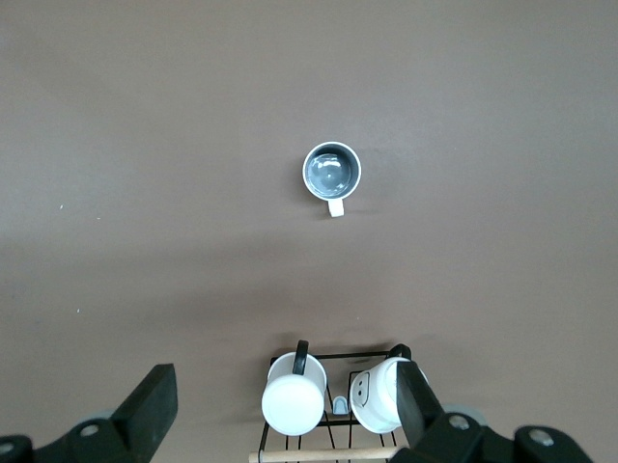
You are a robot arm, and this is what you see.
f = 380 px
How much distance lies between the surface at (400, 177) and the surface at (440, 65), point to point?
About 7.4 inches, straight-line.
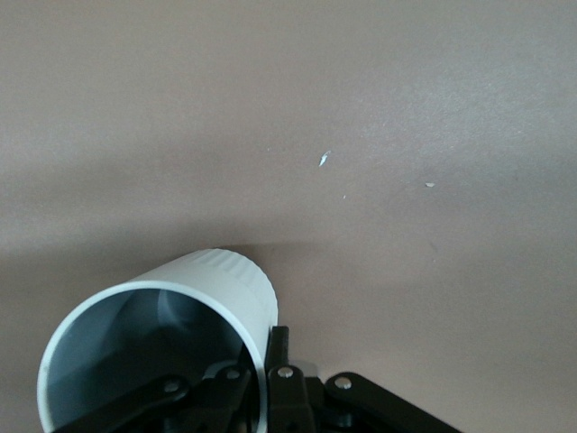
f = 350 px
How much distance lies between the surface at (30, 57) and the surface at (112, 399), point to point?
About 8.0 inches, straight-line.
